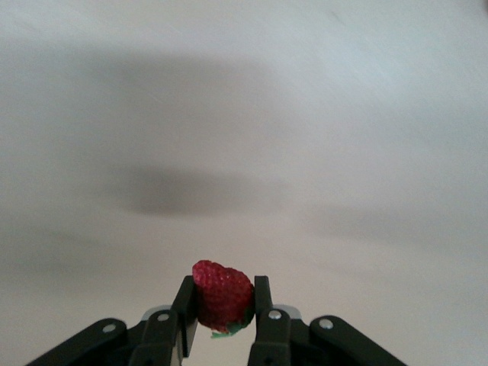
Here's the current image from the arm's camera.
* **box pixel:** No box visible.
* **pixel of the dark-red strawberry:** (223, 296)
